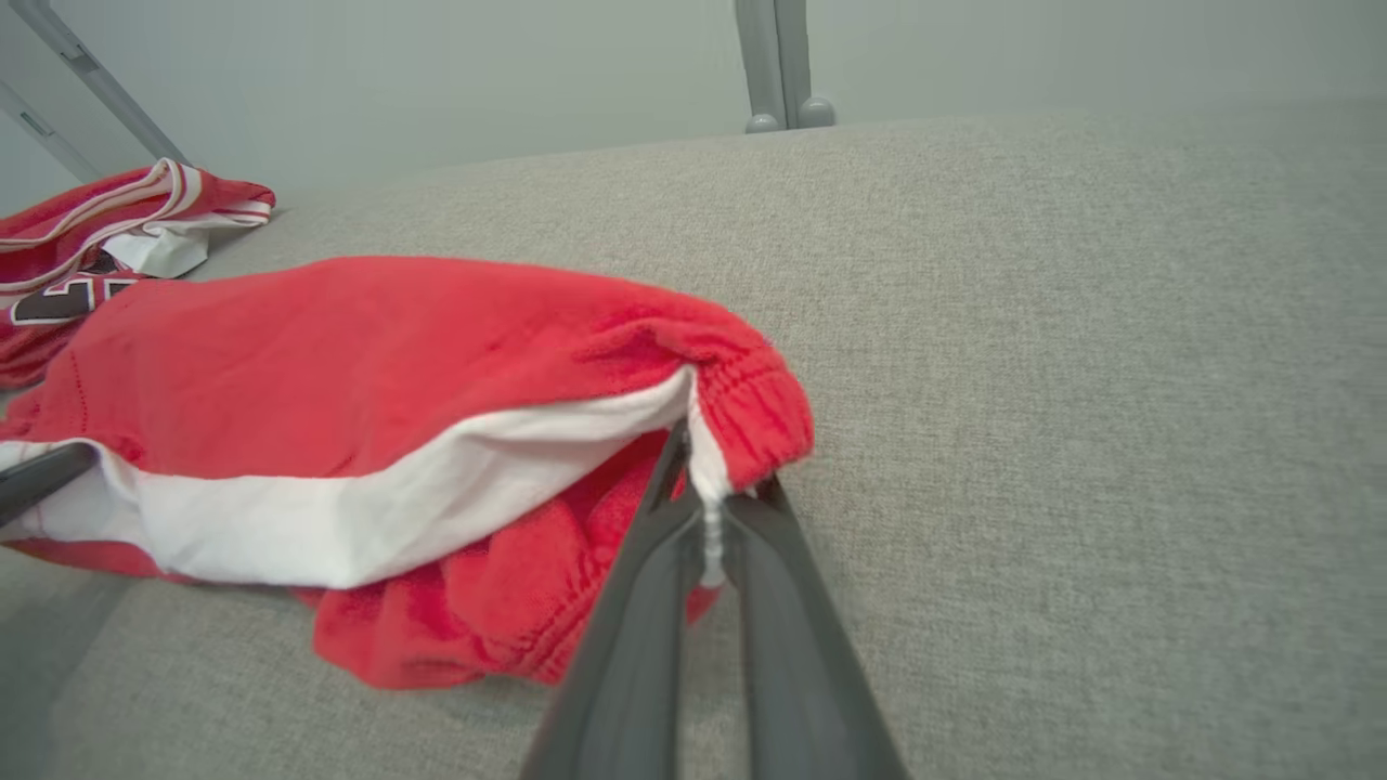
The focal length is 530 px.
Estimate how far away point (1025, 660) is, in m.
0.11
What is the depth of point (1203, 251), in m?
0.17
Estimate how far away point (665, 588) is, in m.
0.07
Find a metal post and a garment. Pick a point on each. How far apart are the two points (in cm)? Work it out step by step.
Metal post: at (780, 65), depth ~ 54.8 cm
Garment: at (358, 369), depth ~ 15.1 cm
Gap in the image plane ~ 37.9 cm
Depth gap = 54.8 - 15.1 = 39.7 cm
Straight-line distance = sqrt(gap in the image plane**2 + depth gap**2) = sqrt(37.9**2 + 39.7**2) = 54.9 cm
